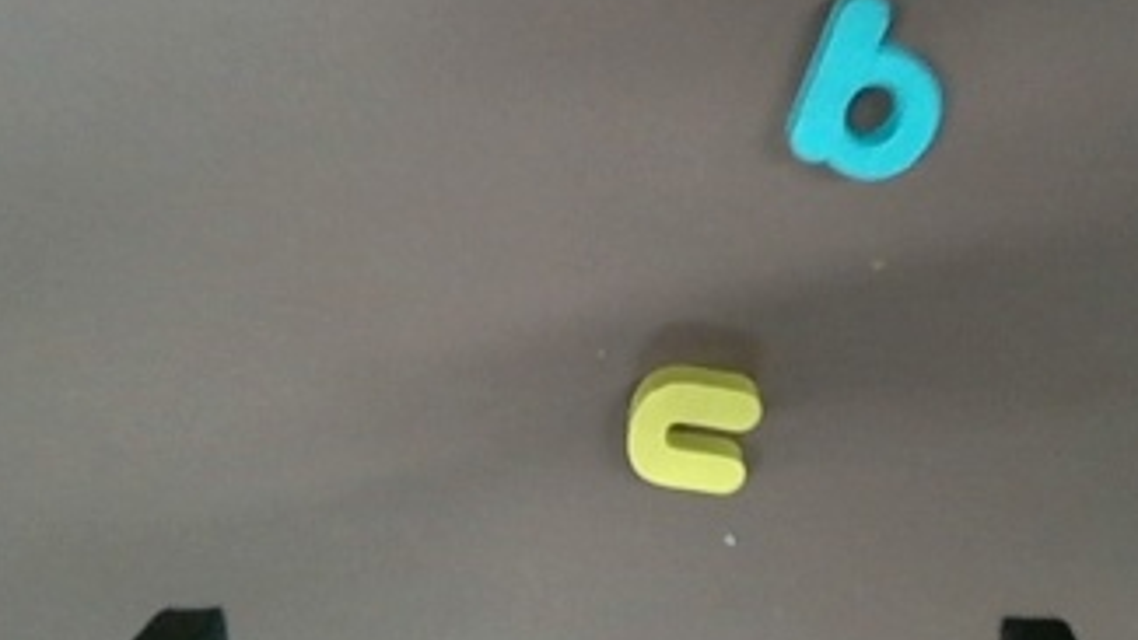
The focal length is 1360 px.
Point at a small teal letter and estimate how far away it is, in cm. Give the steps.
Location: (859, 64)
Endpoints: (809, 64), (940, 115)
Apparent size = sqrt((940 - 809)^2 + (115 - 64)^2) = 141 px
True size: about 2.6 cm
Depth = focal length * true size / apparent size = 1360 * 2.6 / 141 = 25.1 cm
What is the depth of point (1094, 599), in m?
0.292
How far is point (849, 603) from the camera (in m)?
0.288
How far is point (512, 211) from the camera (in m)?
0.256
